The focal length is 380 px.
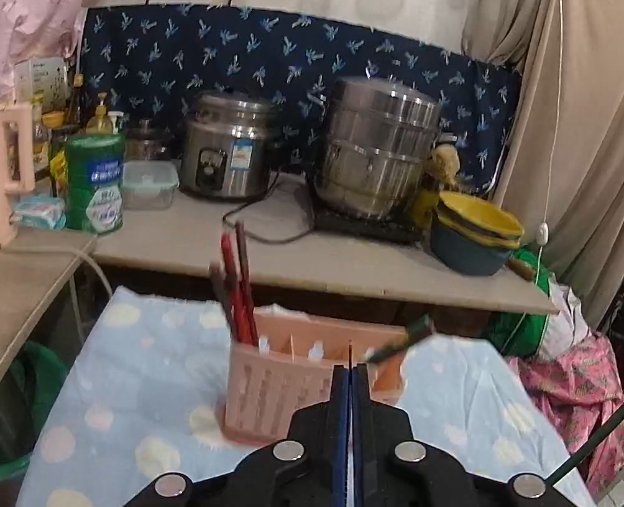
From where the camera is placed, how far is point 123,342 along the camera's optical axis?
0.469m

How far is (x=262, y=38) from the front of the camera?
0.996 m

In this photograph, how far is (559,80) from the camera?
93.2cm

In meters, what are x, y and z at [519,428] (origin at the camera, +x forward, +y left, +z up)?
(0.466, -0.305, -0.260)

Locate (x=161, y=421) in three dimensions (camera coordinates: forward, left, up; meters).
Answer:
(0.375, 0.173, -0.183)

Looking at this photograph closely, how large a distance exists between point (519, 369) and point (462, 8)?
121.7 centimetres

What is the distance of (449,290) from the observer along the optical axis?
0.778 meters

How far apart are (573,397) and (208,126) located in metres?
1.173

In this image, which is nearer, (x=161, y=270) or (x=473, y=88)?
(x=161, y=270)

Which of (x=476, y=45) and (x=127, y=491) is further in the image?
(x=476, y=45)

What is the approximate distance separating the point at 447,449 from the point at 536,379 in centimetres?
64.6

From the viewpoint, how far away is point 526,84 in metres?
0.991

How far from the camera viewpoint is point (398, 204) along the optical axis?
2.980 feet

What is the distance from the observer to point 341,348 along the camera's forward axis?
15.83 inches

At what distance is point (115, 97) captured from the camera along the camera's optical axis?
105.5 cm

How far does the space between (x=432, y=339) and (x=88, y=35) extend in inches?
51.12

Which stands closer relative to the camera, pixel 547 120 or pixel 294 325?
pixel 294 325

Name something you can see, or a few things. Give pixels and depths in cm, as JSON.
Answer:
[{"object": "pink basket", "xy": [281, 390], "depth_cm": 34.5}]
